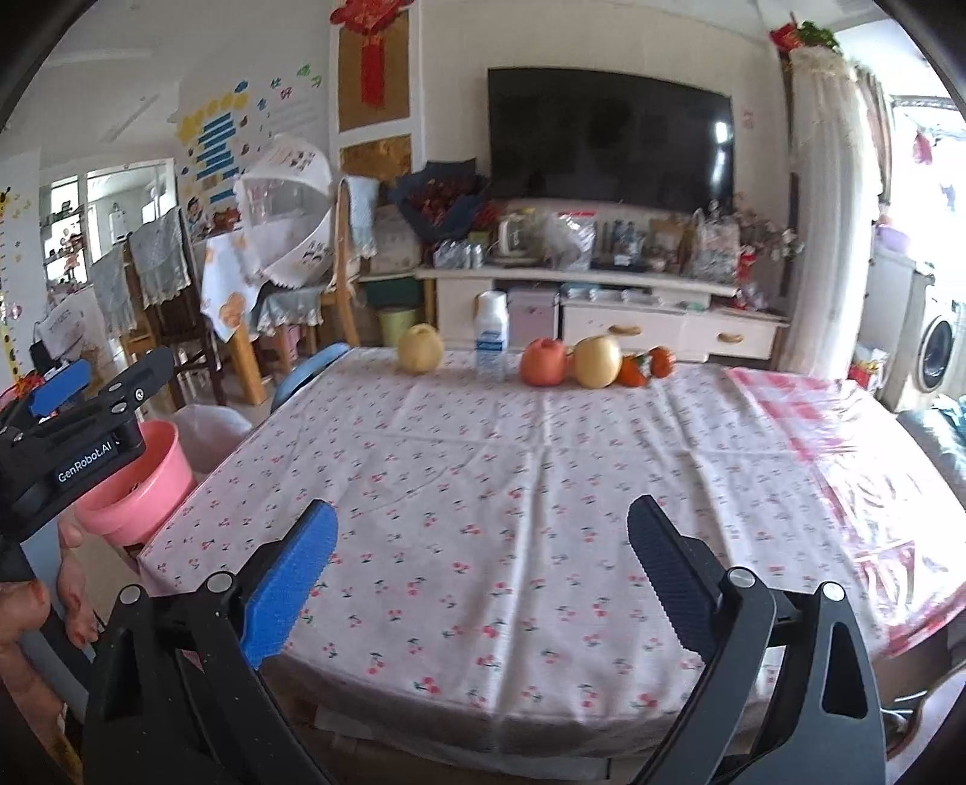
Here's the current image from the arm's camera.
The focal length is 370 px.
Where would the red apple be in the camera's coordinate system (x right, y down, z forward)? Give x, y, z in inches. (3.4, -2.2, 21.5)
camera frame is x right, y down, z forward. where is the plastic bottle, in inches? (0.4, -3.8, 22.0)
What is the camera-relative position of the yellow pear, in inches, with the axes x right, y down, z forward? (-4.2, -3.3, 23.5)
